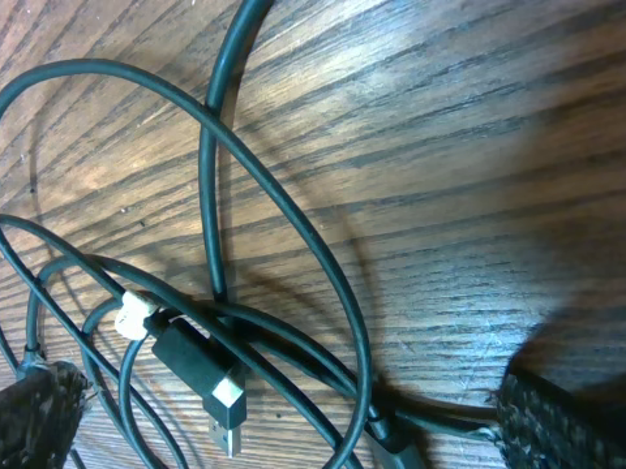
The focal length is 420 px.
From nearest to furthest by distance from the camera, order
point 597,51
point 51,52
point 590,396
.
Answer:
1. point 597,51
2. point 590,396
3. point 51,52

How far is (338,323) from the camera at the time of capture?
0.11 metres

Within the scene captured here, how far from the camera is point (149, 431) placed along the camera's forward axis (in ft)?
0.60

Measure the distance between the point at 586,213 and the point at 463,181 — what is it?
0.070 ft

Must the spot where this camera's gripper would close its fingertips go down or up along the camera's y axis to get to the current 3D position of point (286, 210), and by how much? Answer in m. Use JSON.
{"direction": "up", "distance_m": 0.040}

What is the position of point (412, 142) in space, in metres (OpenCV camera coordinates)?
(0.020, -0.018, 0.084)

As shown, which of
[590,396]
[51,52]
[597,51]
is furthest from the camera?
[51,52]

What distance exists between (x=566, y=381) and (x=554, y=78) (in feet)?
0.20

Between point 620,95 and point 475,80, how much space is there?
0.072 feet

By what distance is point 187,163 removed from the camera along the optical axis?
11.1 centimetres

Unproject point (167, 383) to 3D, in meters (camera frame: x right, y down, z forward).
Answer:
(-0.056, 0.058, 0.161)

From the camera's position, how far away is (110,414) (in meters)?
0.19

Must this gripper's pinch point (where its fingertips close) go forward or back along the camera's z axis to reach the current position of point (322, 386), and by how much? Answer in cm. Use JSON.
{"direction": "forward", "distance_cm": 2.9}

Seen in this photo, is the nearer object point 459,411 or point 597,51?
point 597,51

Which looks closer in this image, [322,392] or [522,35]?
[522,35]

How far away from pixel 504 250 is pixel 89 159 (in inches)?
4.64

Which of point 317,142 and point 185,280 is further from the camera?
point 185,280

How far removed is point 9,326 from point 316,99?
203mm

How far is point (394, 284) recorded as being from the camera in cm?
9.9

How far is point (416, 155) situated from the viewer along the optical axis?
0.279 feet

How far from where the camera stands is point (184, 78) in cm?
10.0

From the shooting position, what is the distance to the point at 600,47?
0.07 meters

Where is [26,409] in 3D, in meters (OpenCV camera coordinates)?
(-0.050, 0.031, 0.072)

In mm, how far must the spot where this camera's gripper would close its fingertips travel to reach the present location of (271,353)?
28

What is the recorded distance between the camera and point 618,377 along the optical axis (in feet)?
0.28

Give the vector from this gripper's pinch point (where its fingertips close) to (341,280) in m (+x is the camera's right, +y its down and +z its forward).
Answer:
(0.010, -0.024, 0.002)

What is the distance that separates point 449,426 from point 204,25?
0.11m
